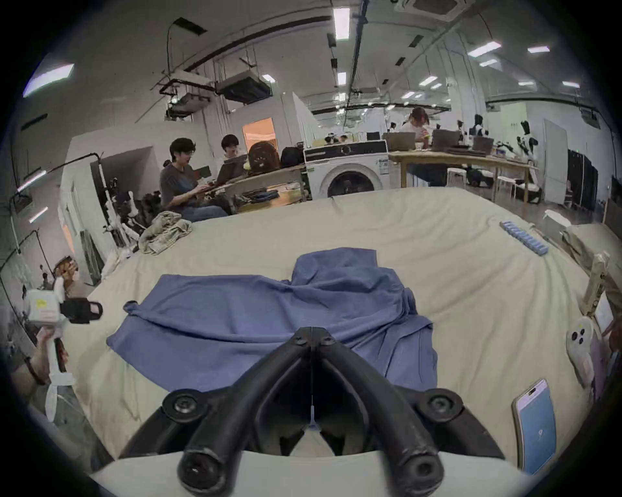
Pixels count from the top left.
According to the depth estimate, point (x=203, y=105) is 158.1 inches from the camera.
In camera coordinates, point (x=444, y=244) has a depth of 14.3 inches.
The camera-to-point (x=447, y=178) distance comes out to 62.1 inches.
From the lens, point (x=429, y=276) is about 11.5 inches away.
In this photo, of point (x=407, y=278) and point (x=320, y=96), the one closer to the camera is point (x=407, y=278).
